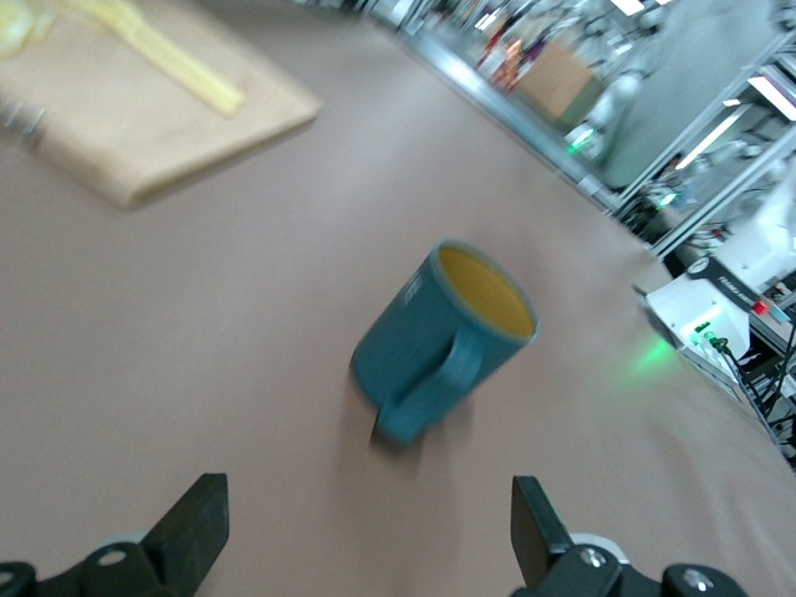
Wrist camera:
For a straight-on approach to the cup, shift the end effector 4.1 centimeters to the right and 4.7 centimeters up.
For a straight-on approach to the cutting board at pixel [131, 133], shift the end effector 17.1 centimeters to the left and 16.2 centimeters up.
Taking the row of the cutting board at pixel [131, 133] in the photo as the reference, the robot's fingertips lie below it.
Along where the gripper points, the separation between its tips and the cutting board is 17.0 centimeters.
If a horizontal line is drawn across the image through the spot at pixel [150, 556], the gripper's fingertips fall above it.
